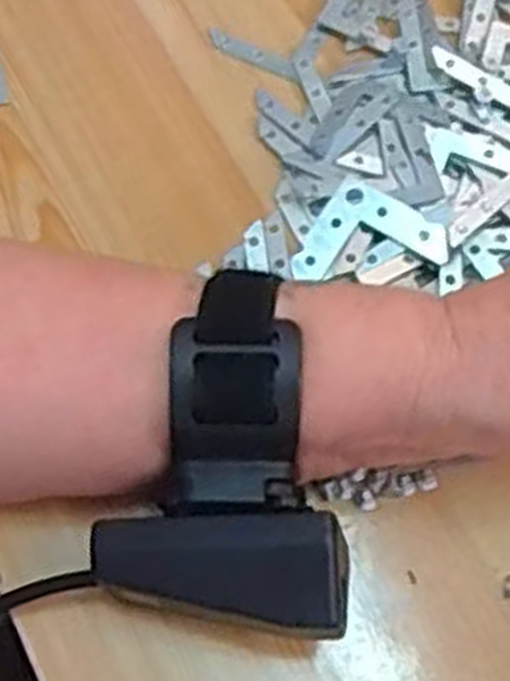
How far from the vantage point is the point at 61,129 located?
0.389 metres

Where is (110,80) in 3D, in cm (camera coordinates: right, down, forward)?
(-5.6, -10.0, 39.7)

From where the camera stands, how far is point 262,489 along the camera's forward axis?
299 millimetres

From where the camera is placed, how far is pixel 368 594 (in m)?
0.333

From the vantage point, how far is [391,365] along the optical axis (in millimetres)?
282

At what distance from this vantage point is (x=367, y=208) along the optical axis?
1.222 feet

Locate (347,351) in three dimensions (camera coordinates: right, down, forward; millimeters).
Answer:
(25, 3, 285)

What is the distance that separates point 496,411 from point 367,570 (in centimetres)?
8.0

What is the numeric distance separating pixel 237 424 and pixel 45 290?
6.6 cm

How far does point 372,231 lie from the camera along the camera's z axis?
0.371 metres

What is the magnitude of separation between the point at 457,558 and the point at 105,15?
24.1 cm

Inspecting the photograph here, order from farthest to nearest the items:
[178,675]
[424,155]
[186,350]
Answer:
[424,155] > [178,675] > [186,350]

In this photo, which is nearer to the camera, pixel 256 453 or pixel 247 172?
pixel 256 453

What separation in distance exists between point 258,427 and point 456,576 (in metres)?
0.093

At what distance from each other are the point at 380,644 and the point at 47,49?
246 millimetres

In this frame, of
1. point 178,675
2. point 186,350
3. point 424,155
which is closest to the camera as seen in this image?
point 186,350

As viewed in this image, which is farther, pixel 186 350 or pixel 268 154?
pixel 268 154

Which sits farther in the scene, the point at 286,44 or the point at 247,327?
the point at 286,44

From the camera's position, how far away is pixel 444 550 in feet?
1.115

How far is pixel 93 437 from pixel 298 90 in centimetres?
17.5

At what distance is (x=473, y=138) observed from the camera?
1.273 ft

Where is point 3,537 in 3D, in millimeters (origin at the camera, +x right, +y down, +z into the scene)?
(-77, 60, 326)

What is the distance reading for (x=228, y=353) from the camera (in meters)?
0.284
